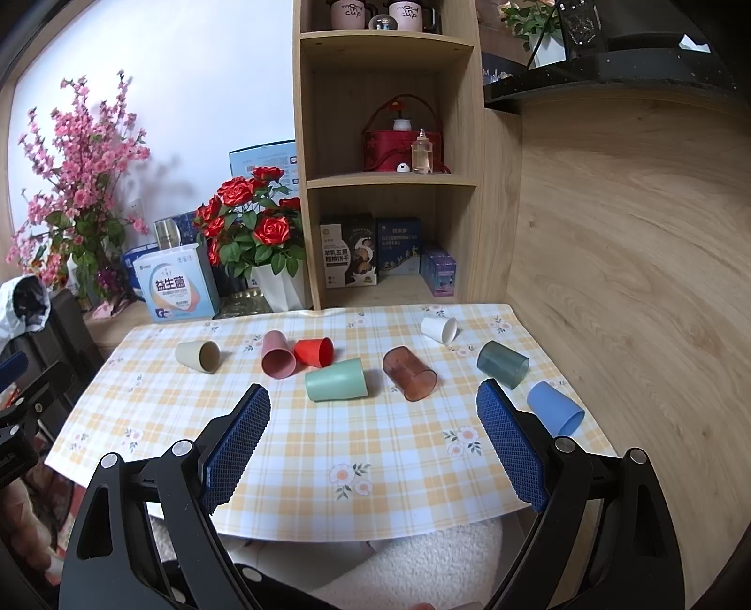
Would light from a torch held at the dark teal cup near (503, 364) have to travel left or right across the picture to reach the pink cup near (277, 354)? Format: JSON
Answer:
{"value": "left"}
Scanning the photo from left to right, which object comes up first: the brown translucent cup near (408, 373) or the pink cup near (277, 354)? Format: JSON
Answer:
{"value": "the pink cup"}
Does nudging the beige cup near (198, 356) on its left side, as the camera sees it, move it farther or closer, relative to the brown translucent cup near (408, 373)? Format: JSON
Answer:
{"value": "closer"}
